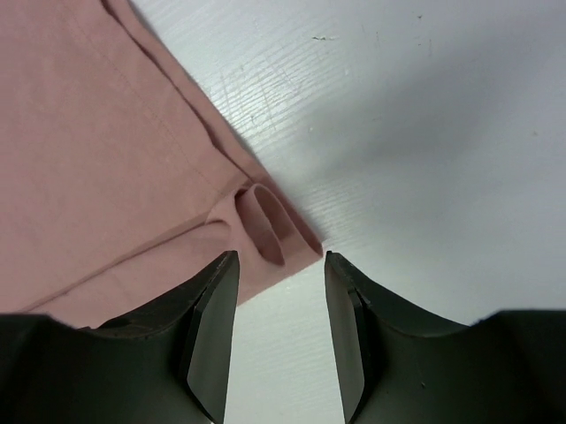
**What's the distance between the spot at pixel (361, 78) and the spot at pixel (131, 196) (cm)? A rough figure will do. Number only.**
16

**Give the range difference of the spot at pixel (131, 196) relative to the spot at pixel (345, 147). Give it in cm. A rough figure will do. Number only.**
3

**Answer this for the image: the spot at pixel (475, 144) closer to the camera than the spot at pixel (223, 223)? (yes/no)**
Yes

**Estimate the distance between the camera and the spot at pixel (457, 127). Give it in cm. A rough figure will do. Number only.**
18

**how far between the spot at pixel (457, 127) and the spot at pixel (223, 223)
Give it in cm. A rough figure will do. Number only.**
14

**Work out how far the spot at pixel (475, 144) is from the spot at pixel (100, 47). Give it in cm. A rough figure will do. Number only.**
21

